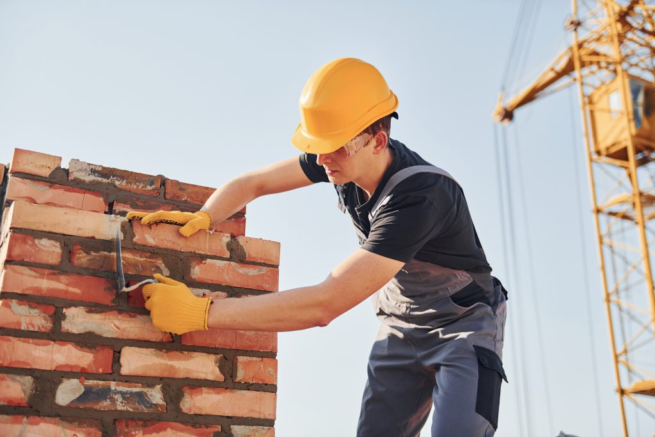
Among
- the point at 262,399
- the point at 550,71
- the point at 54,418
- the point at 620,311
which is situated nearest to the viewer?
the point at 54,418

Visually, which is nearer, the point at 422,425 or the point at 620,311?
the point at 422,425

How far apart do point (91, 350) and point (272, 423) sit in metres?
0.68

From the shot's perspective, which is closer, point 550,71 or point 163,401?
point 163,401

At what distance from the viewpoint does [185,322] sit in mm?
2051

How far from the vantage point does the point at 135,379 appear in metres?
2.15

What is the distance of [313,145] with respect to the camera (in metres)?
2.32

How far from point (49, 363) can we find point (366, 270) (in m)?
1.03

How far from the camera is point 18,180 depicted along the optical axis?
7.55 feet

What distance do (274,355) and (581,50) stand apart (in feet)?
49.3

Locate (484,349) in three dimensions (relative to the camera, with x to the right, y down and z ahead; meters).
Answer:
(0.55, 0.46, 2.31)

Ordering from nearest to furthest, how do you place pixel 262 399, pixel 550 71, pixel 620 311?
pixel 262 399 < pixel 620 311 < pixel 550 71

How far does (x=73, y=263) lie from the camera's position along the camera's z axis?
2.16 meters

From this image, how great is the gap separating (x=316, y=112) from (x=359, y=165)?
0.79 feet

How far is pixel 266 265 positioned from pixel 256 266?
0.14 feet

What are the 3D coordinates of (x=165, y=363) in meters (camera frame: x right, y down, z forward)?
(-0.54, 0.49, 2.21)

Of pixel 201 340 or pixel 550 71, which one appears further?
pixel 550 71

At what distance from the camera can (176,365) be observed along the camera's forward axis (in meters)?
2.22

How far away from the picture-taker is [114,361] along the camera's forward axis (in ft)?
6.99

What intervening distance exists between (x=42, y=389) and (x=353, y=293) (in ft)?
3.29

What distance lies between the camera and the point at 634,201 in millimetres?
13977

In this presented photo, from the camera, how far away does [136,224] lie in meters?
2.30

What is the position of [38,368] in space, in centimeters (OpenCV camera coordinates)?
(-89, 46, 201)
